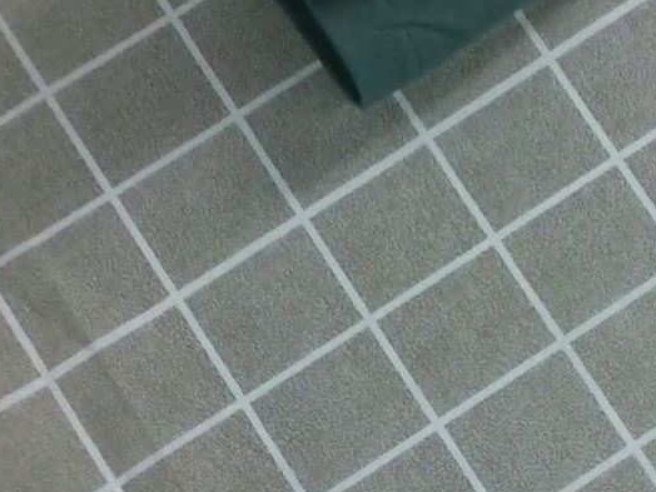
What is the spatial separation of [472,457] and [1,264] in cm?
16.0

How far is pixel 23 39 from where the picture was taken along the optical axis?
0.378 meters

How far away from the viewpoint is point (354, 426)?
1.147ft

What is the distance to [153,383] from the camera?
35.7 centimetres

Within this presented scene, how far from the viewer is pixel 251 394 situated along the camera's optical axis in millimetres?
354

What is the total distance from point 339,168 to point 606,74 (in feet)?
0.302

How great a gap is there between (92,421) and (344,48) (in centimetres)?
13.9

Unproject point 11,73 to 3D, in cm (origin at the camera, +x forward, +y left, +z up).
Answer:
(37.7, 10.1, 5.5)

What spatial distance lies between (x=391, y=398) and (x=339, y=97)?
9.9cm

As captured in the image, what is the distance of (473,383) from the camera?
349mm

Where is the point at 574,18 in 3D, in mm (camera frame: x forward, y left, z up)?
(368, -80, 74)

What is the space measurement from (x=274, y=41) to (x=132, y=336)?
105mm

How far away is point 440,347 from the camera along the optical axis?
1.154ft

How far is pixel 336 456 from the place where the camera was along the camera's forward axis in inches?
13.72

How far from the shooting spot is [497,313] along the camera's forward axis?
353 millimetres

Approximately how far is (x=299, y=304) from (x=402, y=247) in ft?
0.122

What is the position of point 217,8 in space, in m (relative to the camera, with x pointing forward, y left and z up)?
(0.376, 0.035, 0.077)

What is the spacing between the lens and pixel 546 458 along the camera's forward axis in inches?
13.57
